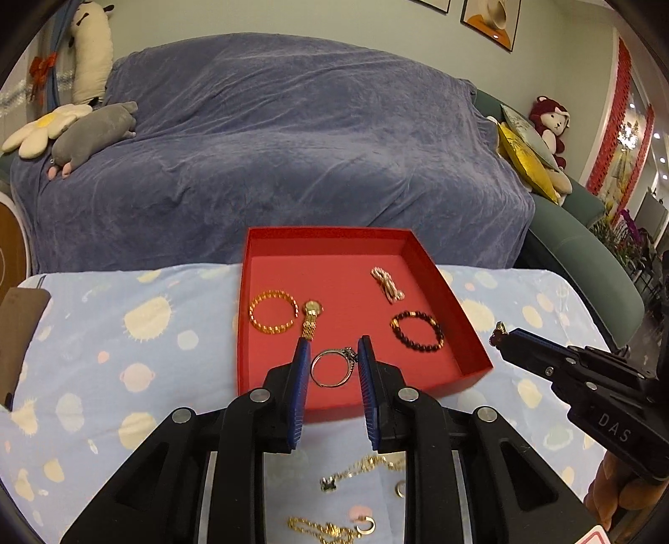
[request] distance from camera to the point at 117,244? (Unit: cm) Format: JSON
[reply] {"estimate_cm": 62.2}
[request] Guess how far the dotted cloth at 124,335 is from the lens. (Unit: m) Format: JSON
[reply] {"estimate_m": 0.221}
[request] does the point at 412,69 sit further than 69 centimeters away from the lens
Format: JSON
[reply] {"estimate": true}
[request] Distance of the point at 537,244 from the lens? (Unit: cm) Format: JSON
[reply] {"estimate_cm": 89.4}
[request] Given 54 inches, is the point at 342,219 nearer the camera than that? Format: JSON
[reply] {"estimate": true}
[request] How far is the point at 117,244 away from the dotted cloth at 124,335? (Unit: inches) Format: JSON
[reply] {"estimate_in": 24.8}
